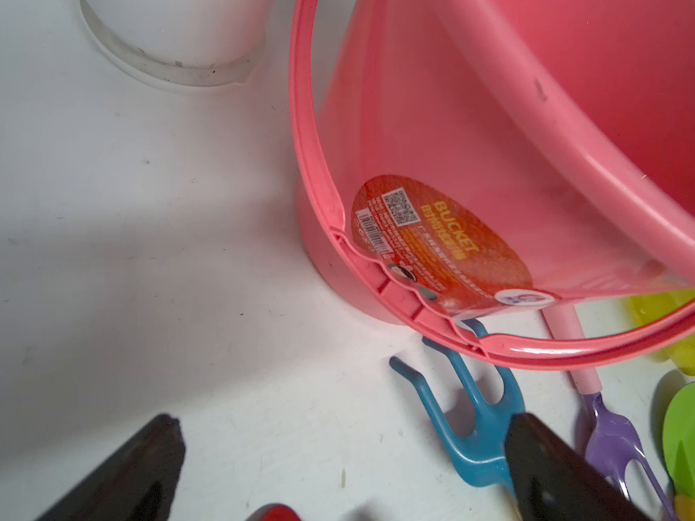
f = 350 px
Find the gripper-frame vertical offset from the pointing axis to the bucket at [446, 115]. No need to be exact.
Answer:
Go 7 cm up.
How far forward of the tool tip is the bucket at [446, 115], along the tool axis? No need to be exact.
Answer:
4 cm in the pointing direction.
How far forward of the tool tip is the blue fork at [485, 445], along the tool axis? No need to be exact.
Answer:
7 cm in the pointing direction.
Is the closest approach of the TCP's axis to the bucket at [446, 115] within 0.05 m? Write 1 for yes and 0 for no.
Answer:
0
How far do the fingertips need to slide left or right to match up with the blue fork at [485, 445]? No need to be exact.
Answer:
From here, 8 cm to the right.
